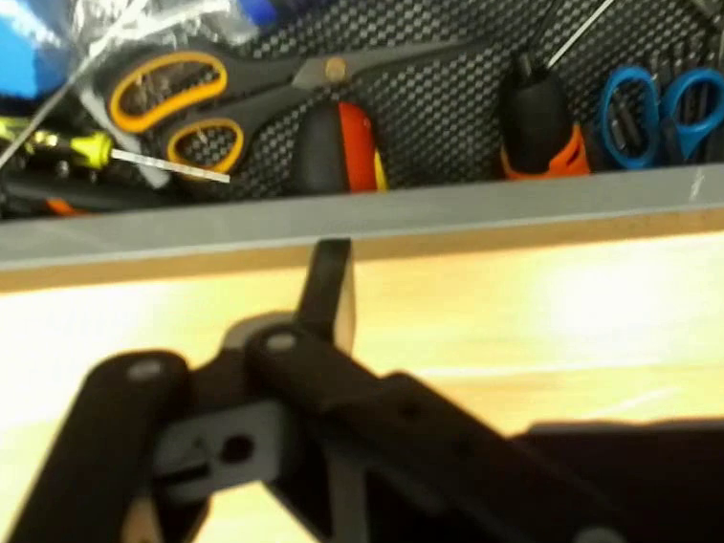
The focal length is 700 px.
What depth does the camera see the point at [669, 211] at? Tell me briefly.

300 millimetres or so.

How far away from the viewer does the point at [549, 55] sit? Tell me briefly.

Maybe 406 millimetres.

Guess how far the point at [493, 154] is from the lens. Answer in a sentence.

It's 444 millimetres away.

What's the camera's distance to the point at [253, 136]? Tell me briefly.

Somewhere near 430 millimetres.

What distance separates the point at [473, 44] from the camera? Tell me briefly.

404 millimetres from the camera.

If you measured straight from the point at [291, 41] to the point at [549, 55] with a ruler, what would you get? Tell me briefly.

About 152 millimetres.

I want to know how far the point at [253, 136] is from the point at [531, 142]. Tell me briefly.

166 millimetres

